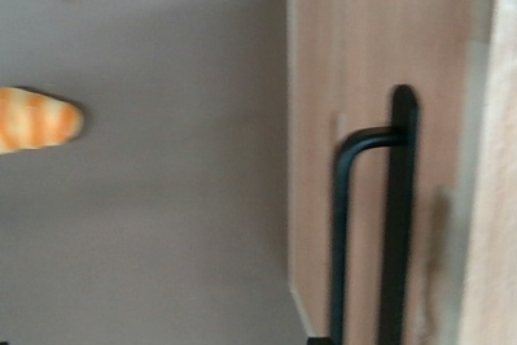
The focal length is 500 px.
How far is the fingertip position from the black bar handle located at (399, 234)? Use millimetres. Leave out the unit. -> 142
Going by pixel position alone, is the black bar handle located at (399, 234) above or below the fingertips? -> above
